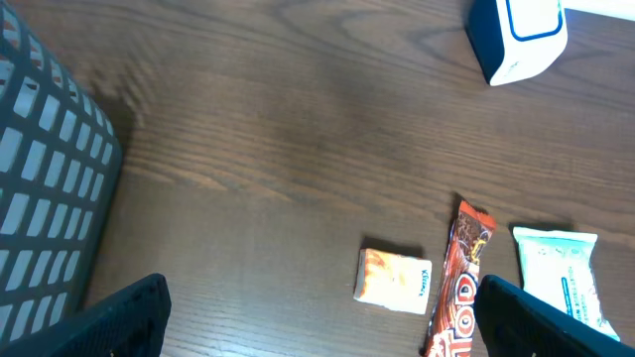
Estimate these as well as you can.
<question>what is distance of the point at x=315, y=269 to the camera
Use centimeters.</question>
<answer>35.5 cm</answer>
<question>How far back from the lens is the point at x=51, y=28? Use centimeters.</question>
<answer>39.5 cm</answer>
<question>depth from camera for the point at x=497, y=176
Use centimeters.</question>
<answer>40.1 cm</answer>
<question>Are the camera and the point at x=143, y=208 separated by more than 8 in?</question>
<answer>yes</answer>
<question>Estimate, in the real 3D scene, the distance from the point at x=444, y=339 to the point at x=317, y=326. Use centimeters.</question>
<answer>13.0 cm</answer>
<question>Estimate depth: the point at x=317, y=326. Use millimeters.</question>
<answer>341 mm</answer>
